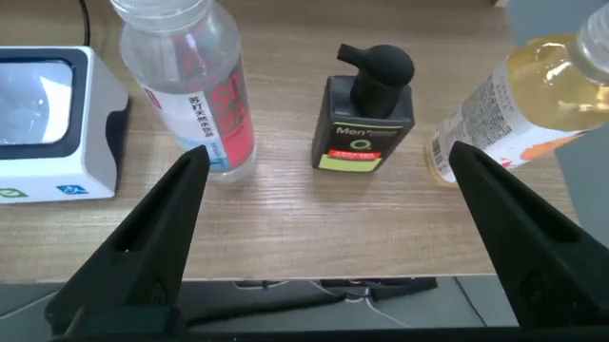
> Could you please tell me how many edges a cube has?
Twelve edges.
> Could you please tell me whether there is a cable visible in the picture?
Yes, there is a cable visible in the picture.
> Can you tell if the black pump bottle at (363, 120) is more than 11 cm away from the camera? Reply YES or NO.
YES
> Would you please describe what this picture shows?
A gripper's two dark fingers reach over a wooden surface holding a clear bottle with a red and white label, a black pump bottle, a bottle of yellowish liquid and a white device with a screen-like panel.
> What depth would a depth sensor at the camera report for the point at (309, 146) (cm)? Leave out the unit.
30.4
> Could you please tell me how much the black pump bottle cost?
The photo can't tell me that.
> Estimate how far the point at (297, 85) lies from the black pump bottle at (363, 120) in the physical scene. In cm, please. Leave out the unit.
13.8
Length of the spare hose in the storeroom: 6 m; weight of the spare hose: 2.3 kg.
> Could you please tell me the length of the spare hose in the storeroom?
The spare hose in the storeroom is 6 m long.
